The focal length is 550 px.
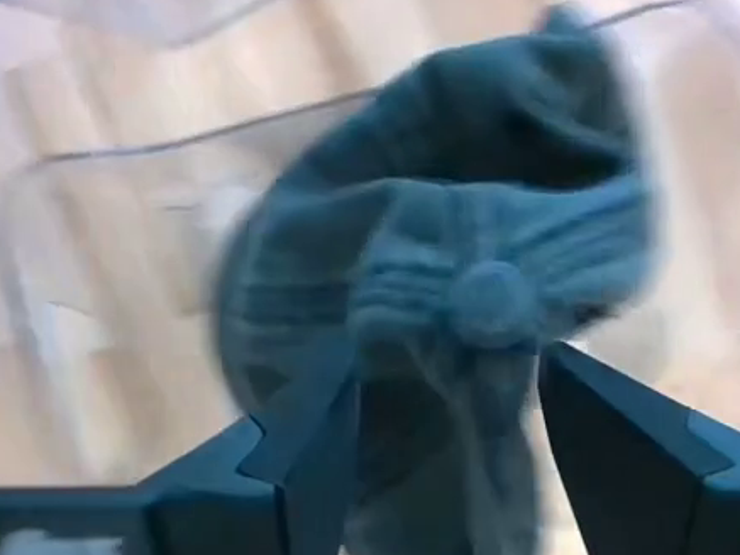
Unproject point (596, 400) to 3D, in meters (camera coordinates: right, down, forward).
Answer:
(0.033, 0.018, 0.077)

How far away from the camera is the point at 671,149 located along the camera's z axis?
0.851 feet

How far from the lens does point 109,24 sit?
0.290m

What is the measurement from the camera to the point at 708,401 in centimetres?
27.4

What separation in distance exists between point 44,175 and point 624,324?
0.315 m

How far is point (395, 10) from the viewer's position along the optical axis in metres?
0.270

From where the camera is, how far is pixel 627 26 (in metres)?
0.256

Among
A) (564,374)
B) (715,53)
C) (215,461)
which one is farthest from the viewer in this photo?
(715,53)

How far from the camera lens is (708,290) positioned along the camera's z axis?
26.7 cm

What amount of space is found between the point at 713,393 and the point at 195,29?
0.326 m

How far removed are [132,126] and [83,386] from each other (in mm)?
145

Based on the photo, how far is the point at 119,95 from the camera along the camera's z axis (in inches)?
11.55

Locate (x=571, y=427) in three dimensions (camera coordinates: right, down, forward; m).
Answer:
(0.033, 0.024, 0.087)

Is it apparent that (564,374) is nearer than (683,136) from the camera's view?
Yes

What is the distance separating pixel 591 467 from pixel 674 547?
0.021m

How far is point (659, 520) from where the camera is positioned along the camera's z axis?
6.2 cm

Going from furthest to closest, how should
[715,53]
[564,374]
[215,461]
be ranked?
1. [715,53]
2. [564,374]
3. [215,461]

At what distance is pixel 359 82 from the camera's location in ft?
0.907

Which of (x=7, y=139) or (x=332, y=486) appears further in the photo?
(x=7, y=139)

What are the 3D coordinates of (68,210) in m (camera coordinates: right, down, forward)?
(-0.160, -0.036, 0.304)

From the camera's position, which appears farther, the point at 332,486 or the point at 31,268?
the point at 31,268

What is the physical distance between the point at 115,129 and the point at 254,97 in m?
0.076
